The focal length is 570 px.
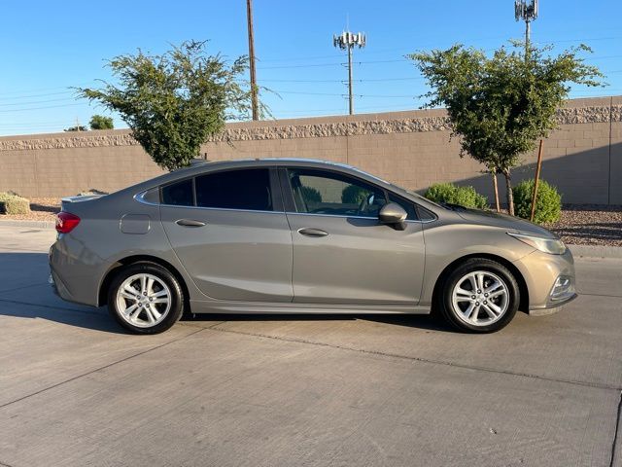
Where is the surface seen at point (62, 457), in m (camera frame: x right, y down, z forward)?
(-1.43, 1.29, 3.29)

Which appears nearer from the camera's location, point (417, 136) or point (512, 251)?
point (512, 251)

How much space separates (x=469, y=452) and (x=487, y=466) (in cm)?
15

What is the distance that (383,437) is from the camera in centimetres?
347

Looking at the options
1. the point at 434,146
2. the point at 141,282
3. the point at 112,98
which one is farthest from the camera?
the point at 434,146

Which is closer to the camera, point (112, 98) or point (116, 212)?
point (116, 212)

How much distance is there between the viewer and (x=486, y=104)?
36.3 ft

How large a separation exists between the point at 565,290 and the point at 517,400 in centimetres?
185

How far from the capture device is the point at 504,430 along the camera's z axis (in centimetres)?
352

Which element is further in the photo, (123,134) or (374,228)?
(123,134)

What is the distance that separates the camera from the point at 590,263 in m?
9.30

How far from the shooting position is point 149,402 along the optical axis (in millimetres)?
4023

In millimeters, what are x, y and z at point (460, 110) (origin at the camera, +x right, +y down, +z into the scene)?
(2966, -2445, 11398)

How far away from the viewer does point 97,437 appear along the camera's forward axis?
3.53m

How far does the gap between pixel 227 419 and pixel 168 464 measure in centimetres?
59

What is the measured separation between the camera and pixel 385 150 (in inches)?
734

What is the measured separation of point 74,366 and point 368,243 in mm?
2739

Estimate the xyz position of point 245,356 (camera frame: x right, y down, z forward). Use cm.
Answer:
(-56, 105, 491)

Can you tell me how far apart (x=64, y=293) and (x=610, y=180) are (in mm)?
14866

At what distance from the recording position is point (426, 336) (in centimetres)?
539

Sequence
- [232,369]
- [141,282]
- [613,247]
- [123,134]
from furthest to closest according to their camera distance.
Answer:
[123,134]
[613,247]
[141,282]
[232,369]

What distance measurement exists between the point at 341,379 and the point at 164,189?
2601mm

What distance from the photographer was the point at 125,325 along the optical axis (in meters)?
5.49
